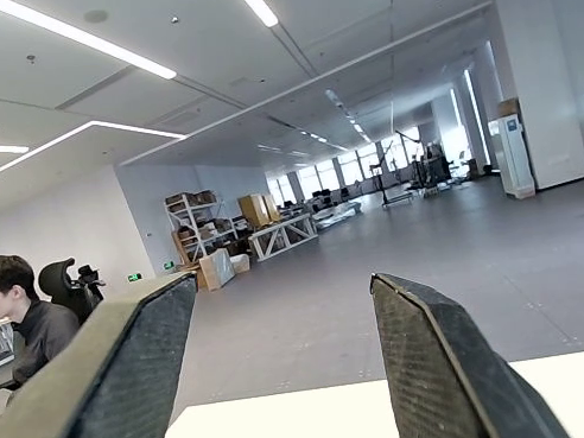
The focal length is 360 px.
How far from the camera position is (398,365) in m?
0.077

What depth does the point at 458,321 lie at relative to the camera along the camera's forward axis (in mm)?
66

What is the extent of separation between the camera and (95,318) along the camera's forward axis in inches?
2.64

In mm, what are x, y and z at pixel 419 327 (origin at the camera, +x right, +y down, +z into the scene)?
(25, 21, 69)

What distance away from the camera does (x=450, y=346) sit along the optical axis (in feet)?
0.201

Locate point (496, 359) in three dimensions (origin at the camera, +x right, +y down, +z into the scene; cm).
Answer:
(3.5, 2.4, 6.0)

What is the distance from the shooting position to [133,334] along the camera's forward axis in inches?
2.52

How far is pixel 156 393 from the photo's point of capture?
7.1 cm

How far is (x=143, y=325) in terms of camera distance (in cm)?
6.7

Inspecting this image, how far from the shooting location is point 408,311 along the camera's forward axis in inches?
2.92

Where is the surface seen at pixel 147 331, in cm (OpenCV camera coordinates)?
(-2.8, 2.2, 6.9)

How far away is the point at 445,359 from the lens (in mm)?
60
